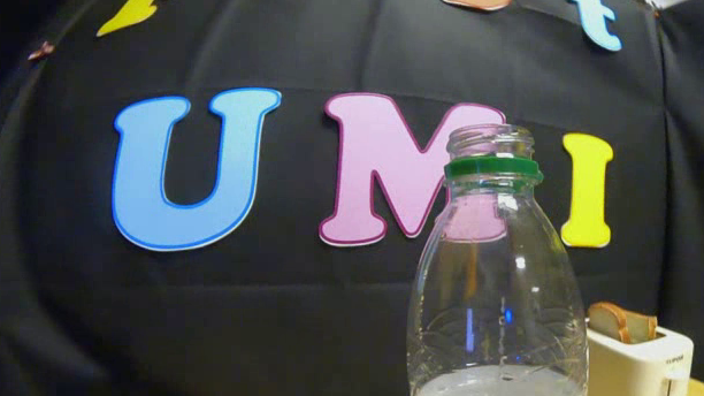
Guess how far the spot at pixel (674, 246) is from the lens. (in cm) Depth: 73.8 cm.
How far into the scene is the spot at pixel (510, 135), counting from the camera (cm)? Somewhere near 10.7 cm.
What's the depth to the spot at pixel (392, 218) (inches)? I'd say 24.5 in.
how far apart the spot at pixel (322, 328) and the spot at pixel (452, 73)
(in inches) Straight line: 22.9 in.
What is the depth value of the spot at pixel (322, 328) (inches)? About 22.4 in from the camera.
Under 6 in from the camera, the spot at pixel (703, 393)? No.
